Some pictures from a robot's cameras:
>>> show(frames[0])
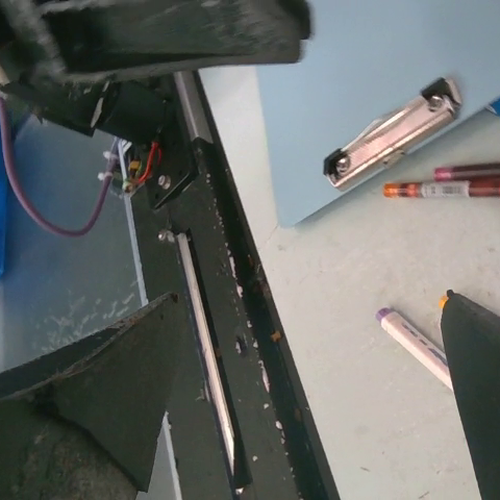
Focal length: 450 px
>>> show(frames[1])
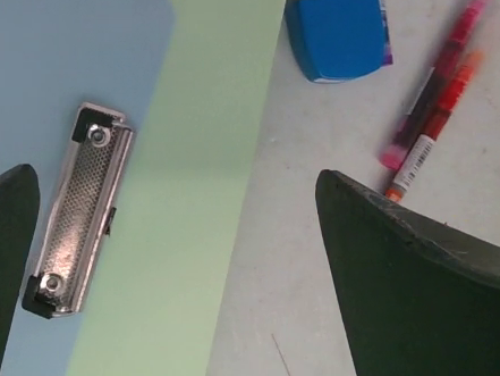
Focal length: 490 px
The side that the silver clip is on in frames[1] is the left.
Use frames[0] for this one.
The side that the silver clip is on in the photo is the right.
